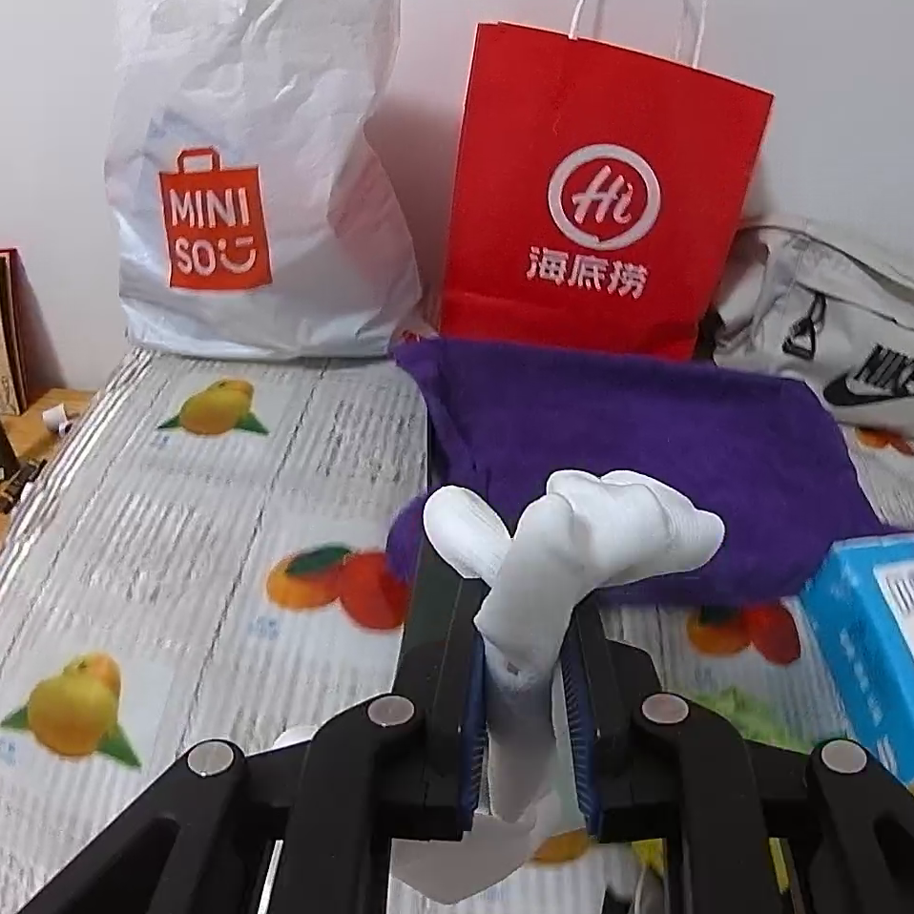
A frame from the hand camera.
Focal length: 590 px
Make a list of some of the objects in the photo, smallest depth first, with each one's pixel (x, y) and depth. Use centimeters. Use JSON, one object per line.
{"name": "red paper bag", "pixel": [599, 192], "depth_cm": 41.1}
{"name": "purple towel", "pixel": [761, 453], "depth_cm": 46.3}

